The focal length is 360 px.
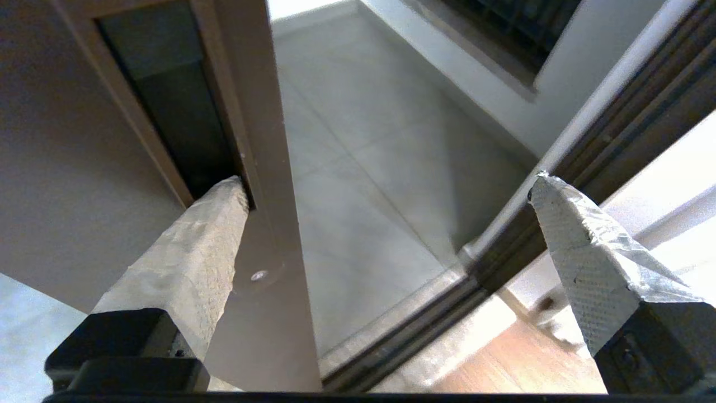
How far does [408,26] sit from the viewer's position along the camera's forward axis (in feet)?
6.155

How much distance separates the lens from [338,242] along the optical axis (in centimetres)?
132.8

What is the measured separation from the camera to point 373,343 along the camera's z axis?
1.160m

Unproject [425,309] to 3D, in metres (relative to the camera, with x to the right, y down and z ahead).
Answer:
(0.224, 0.345, 1.232)

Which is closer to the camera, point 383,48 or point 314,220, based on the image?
point 314,220

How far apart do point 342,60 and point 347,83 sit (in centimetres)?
15.0

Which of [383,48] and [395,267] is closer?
[395,267]

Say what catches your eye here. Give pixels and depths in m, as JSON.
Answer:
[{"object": "floor track", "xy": [403, 330], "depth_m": 1.184}]

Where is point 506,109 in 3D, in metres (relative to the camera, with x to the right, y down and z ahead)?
(0.636, -0.421, 1.570)

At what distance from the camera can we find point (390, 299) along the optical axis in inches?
49.22

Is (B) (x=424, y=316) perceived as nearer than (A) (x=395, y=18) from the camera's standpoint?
Yes

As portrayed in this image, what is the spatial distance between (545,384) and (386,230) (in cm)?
70.1

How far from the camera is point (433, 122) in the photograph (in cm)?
167.5

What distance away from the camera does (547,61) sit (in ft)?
4.279

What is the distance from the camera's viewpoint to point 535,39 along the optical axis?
4.699ft

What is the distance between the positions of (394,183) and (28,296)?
1.261 meters

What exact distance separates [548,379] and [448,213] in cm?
64.7

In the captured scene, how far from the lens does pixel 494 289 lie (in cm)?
119.8
